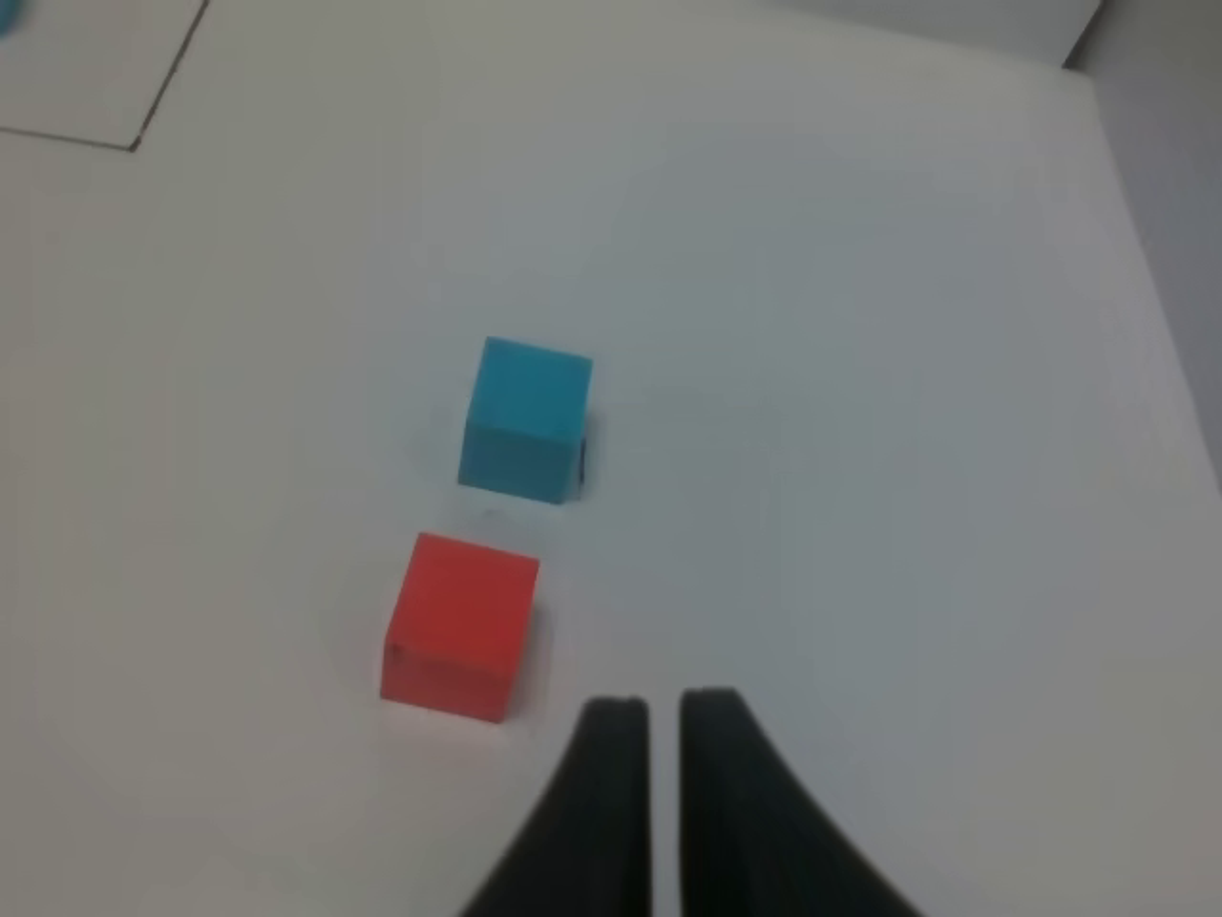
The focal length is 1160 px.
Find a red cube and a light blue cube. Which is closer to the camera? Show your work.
Red cube: at (461, 623), depth ≈ 35.5 cm
Light blue cube: at (529, 417), depth ≈ 41.0 cm
Comparison: 35.5 < 41.0
Answer: red cube
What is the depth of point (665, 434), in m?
0.47
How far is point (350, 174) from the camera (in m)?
0.53
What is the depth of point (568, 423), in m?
0.41
